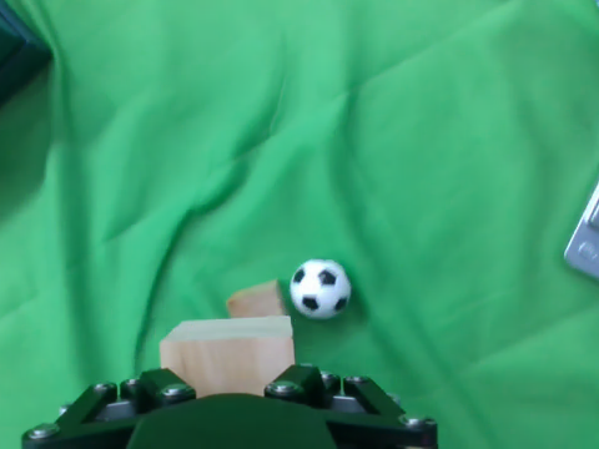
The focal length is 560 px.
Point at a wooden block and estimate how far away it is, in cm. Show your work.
Position in the image: (256, 301)
Endpoints: (229, 310), (281, 297)
Size in pixels = √((281 - 229)² + (310 - 297)²) = 54 px
Real size ≈ 3.4 cm
Depth = focal length × real size / size in pixels = 560 × 3.4 / 54 = 35.3 cm
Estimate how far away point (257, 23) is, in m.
0.357
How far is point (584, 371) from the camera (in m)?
0.328
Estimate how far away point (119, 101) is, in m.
0.370
